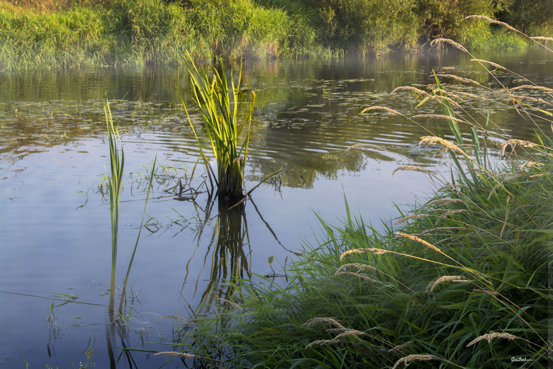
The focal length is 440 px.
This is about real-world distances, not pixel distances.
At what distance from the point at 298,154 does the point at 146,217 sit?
242 cm

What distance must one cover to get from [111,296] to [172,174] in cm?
252

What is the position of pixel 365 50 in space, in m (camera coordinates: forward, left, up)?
(22.17, -4.51, 6.74)

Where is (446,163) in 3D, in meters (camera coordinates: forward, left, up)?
(5.21, -2.02, 0.25)

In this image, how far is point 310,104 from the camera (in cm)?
930

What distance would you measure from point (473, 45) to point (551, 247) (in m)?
27.7

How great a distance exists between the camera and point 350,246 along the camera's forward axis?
2.50 meters

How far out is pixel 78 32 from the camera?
14.6 meters

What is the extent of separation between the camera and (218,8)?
1681 cm

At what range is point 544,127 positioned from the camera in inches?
273

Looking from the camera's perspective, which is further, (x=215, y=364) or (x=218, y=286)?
(x=218, y=286)

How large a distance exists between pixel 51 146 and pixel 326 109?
4962 mm

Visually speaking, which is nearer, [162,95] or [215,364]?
[215,364]

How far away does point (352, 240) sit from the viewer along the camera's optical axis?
2.40 meters

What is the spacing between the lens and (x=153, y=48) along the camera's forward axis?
50.9 feet

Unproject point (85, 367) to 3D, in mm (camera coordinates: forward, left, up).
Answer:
(2045, 893, -852)

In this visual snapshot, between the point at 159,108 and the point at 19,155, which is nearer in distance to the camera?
the point at 19,155

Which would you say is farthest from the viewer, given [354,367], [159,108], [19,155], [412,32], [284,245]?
[412,32]

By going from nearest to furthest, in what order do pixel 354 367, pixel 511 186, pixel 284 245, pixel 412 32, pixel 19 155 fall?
pixel 354 367 < pixel 511 186 < pixel 284 245 < pixel 19 155 < pixel 412 32

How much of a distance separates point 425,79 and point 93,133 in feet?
31.0

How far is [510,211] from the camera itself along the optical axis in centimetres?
209

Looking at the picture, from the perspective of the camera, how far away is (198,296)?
2631mm

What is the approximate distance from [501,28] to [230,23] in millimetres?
21488
